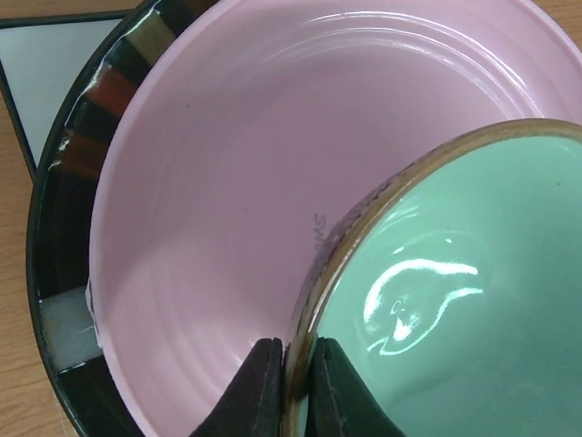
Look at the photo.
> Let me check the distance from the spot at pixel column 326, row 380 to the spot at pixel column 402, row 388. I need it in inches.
2.9 in.
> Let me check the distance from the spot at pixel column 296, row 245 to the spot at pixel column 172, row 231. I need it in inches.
1.8 in.
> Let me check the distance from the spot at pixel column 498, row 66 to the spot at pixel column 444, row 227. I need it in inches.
2.8 in.
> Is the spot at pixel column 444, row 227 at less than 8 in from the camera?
Yes.
